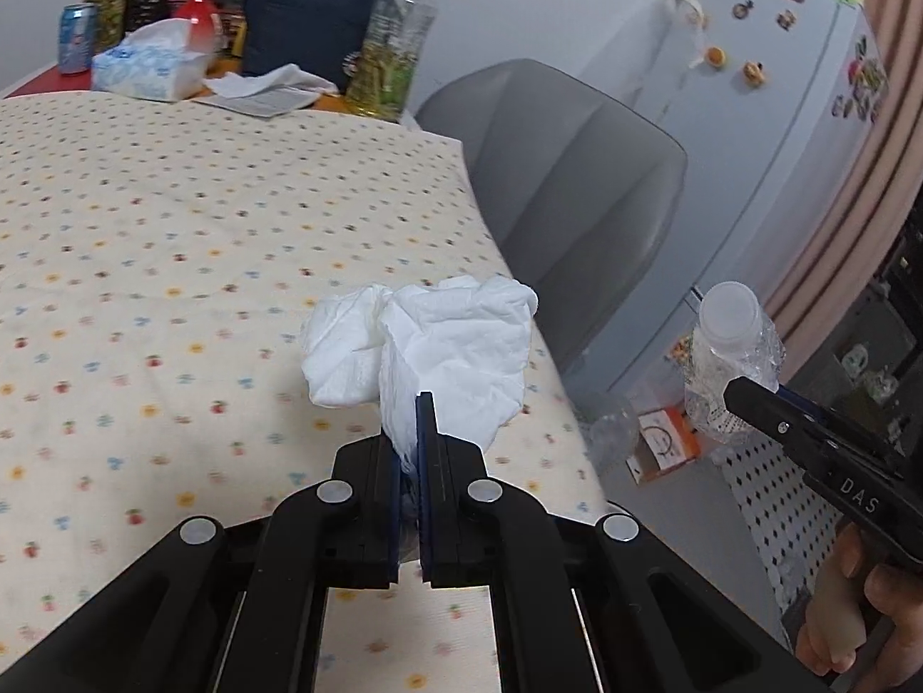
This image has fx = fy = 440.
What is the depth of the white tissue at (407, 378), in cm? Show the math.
True size: about 7.0 cm
Endpoints: (310, 388), (524, 367)
Apparent size = sqrt((524 - 310)^2 + (388 - 367)^2) = 215 px
Distance from the camera = focal length * true size / apparent size = 440 * 7.0 / 215 = 14.3 cm
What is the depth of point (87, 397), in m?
0.17
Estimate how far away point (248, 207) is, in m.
0.33
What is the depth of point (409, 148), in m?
0.52
